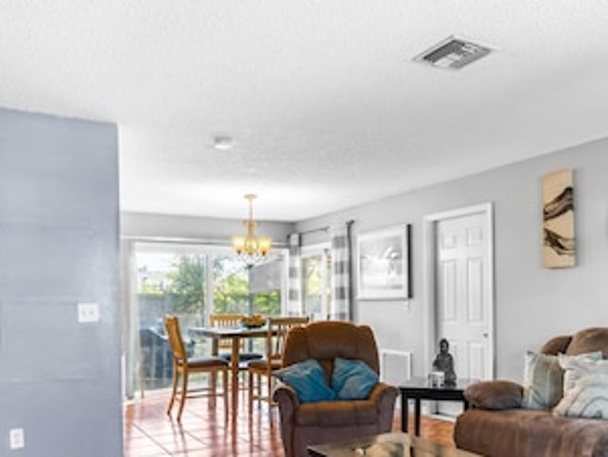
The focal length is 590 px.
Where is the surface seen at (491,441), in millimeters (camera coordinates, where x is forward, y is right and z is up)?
(3379, 1134, -1285)

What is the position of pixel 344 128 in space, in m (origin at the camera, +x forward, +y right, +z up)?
(4.05, 0.28, 0.65)

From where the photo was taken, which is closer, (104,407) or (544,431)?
(544,431)

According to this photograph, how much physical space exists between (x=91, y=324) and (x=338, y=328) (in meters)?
1.74

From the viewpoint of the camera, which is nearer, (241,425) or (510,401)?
(510,401)

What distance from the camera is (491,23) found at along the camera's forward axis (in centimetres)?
254

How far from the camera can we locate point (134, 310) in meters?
7.08

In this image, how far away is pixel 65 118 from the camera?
382 cm

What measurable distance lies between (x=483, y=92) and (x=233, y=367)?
3.32 m

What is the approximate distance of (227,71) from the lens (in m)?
3.10

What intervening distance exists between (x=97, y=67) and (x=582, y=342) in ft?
10.7

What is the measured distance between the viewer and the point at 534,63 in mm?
2958

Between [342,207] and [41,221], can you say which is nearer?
[41,221]

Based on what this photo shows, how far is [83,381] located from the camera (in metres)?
3.67

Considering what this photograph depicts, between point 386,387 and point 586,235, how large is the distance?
5.96 ft

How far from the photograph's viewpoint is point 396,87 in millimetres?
3304

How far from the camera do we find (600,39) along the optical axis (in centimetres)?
269

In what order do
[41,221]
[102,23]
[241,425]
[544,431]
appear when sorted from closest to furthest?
[102,23] → [544,431] → [41,221] → [241,425]

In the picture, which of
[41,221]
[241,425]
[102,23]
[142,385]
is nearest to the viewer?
[102,23]

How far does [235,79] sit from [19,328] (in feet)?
6.33

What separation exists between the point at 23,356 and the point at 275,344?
342cm

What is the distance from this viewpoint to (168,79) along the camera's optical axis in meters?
3.20

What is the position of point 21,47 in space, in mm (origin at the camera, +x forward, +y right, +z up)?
(2835, -1251, 784)
